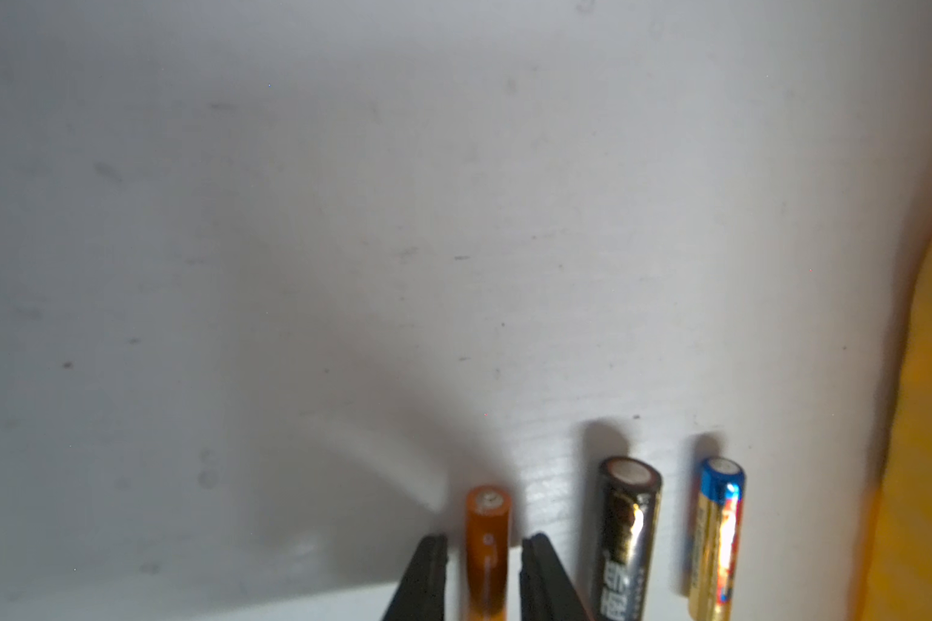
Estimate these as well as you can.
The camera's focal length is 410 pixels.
fingertips → the orange battery near (486, 511) (inches):
0.5
